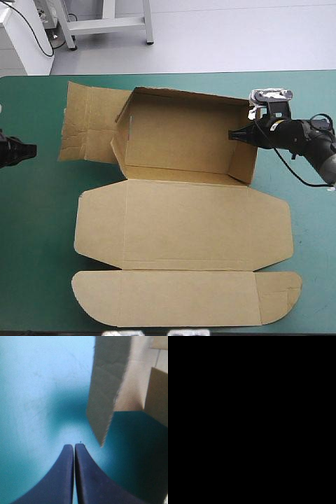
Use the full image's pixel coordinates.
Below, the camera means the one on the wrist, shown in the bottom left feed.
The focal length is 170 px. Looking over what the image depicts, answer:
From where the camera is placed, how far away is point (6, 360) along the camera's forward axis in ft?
1.031

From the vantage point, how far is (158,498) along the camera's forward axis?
351mm

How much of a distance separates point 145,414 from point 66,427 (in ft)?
0.592

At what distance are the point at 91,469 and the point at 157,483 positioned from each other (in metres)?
0.322

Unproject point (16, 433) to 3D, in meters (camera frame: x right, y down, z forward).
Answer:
(-0.114, 0.022, 0.289)

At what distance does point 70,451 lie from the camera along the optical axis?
0.104 metres

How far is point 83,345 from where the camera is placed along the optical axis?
379mm

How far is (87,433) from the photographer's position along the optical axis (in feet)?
1.090

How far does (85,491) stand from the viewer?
6.8cm

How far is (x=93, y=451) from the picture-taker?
1.075 feet

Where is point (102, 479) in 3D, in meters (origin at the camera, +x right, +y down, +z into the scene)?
(0.008, 0.026, 0.077)

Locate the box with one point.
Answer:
[105,388]

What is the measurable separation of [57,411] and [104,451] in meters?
0.116

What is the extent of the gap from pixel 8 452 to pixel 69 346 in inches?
9.66

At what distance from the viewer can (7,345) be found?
0.322m
